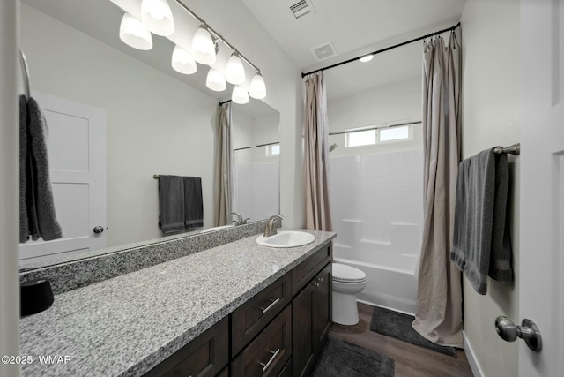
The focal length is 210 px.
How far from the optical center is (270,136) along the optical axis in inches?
74.7

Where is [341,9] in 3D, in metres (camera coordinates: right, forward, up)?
(0.45, 1.55, 1.34)

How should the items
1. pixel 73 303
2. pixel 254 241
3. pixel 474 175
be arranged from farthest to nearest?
1. pixel 254 241
2. pixel 474 175
3. pixel 73 303

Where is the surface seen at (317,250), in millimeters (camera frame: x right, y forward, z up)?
(242, 1398, -419)

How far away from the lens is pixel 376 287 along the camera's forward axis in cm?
215

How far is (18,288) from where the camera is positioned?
239 mm

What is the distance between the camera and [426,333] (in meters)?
1.68

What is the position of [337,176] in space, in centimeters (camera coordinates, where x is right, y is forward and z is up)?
(81, 299, 18)

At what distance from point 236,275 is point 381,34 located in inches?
86.5

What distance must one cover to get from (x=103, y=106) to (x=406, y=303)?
269 centimetres

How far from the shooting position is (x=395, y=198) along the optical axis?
2.62 meters

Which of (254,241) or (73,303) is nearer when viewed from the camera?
(73,303)

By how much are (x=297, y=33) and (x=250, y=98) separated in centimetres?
74

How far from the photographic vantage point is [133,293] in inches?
28.2

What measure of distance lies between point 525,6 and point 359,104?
243 centimetres

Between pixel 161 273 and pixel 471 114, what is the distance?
2.09 metres

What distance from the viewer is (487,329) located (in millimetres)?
1165

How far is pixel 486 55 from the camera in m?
1.17

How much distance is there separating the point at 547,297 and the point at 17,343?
0.89 meters

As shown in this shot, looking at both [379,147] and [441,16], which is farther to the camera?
[379,147]

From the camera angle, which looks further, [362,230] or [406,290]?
[362,230]

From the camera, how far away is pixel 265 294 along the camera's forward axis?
2.87 feet

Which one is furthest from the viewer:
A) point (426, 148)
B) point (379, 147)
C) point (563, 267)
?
point (379, 147)
